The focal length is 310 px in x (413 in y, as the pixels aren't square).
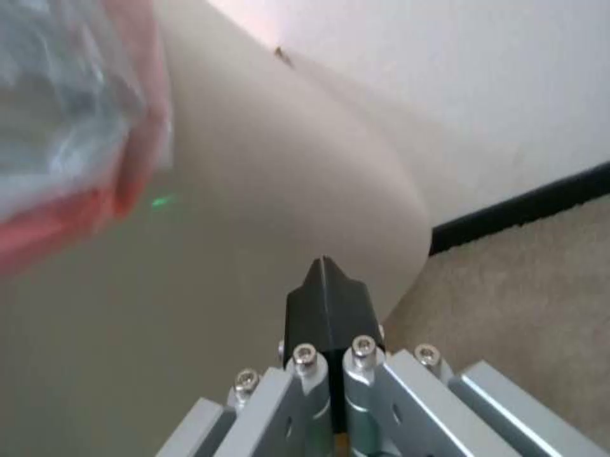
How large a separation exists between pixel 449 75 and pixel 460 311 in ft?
1.103

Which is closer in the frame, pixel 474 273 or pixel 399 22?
pixel 399 22

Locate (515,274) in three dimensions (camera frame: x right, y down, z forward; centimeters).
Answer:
(40.8, 6.5, 59.4)

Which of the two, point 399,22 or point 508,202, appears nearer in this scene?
point 399,22

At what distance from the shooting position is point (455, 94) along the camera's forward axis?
54.6 centimetres

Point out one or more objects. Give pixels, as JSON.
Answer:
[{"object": "trash can", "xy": [254, 210]}]

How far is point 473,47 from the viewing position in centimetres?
50.9

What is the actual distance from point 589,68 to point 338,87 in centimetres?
40.7

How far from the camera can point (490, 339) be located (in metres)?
0.548

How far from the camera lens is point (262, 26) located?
54.8 centimetres

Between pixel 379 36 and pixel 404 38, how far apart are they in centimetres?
4.2

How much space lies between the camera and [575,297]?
518 millimetres

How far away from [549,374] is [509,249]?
214mm

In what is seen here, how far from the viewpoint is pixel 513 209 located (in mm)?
628

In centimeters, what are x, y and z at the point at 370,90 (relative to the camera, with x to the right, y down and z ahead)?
(12.0, -19.3, 56.7)

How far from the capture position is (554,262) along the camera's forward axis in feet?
1.867

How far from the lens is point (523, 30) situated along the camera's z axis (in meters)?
0.488
